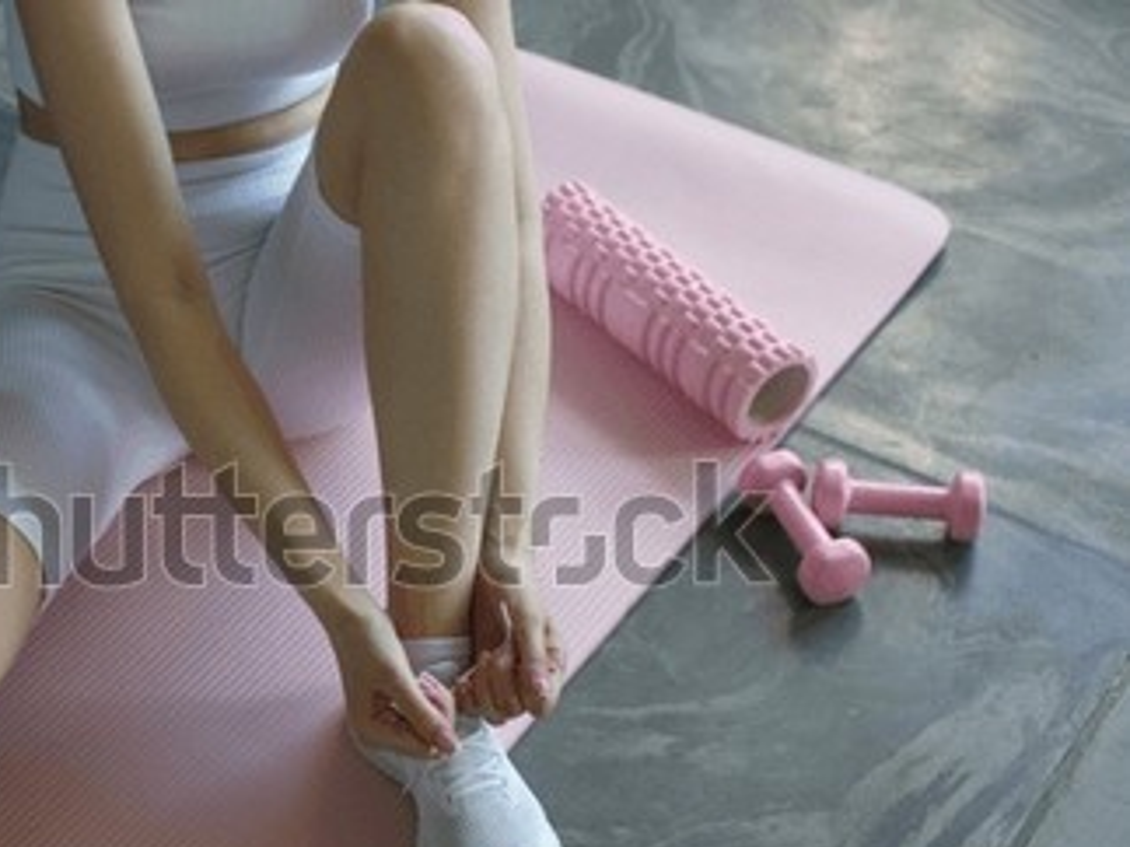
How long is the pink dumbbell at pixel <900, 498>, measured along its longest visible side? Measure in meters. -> 0.16
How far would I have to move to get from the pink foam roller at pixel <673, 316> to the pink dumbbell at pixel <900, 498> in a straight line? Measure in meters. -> 0.28
